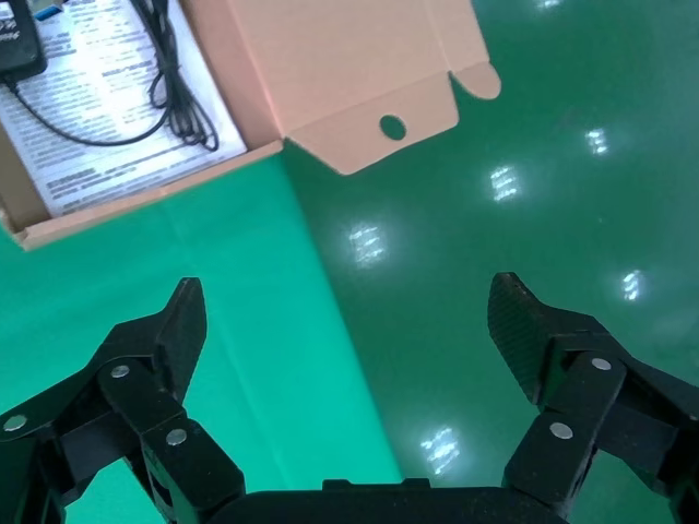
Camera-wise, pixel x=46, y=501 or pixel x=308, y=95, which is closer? Pixel x=46, y=501.
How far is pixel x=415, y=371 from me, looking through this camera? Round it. Approx. 46 cm.
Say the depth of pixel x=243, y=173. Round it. Approx. 37 cm.
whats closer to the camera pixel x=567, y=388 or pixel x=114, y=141 Pixel x=567, y=388.
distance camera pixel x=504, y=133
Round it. Approx. 56 cm.
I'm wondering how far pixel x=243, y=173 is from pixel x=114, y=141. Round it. Approx. 10 cm.
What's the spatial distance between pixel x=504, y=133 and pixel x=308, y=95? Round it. Approx. 29 cm.
